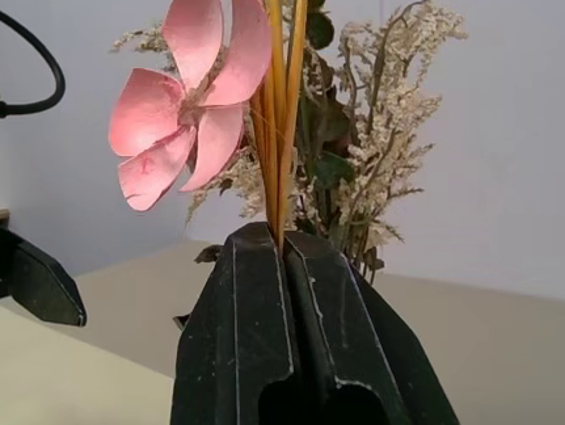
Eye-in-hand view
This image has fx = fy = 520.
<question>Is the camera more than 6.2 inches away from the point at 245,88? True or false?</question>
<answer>False.</answer>
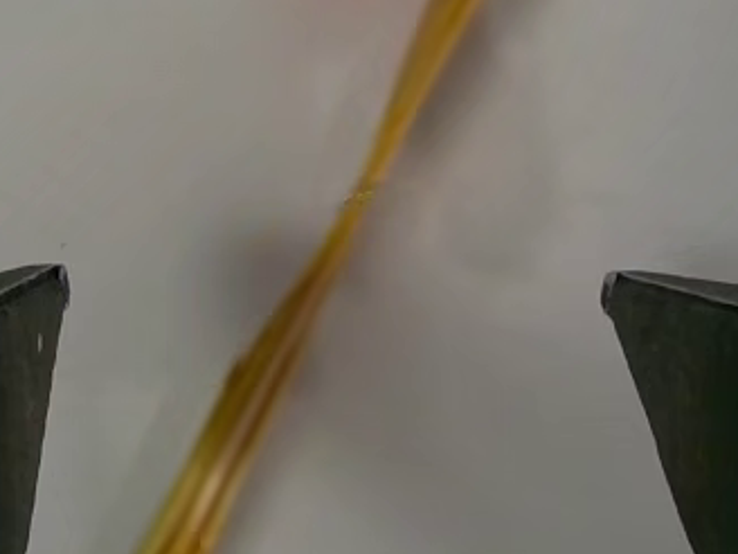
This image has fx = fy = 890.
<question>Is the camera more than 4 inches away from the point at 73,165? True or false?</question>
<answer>True.</answer>
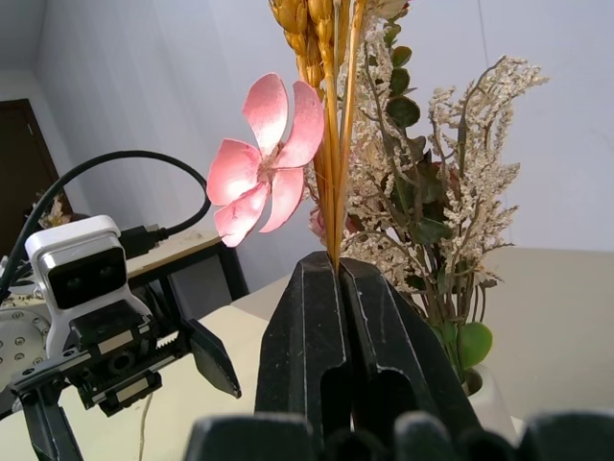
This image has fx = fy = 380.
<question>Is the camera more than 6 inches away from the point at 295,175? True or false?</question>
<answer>False.</answer>
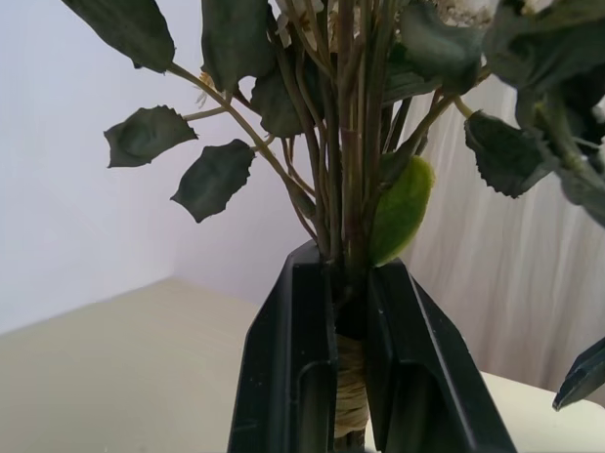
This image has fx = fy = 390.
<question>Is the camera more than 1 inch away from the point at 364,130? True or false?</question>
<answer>True.</answer>
